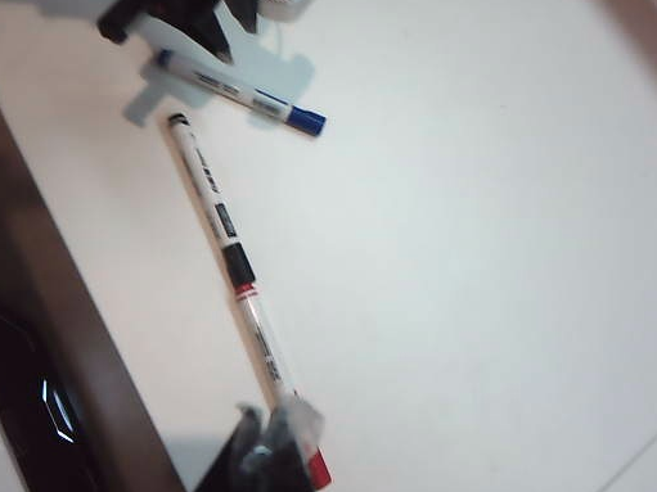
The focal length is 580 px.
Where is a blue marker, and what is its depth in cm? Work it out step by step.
Position in the image: (184, 68)
Endpoints: (156, 55), (321, 127)
Span in pixels = √((321 - 156)² + (127 - 55)²) = 180 px
Real span ≈ 14.4 cm
Depth = focal length × real span / span in pixels = 580 × 14.4 / 180 = 46.4 cm
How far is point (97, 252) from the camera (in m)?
0.411
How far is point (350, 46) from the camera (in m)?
0.537
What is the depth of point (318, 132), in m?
0.489
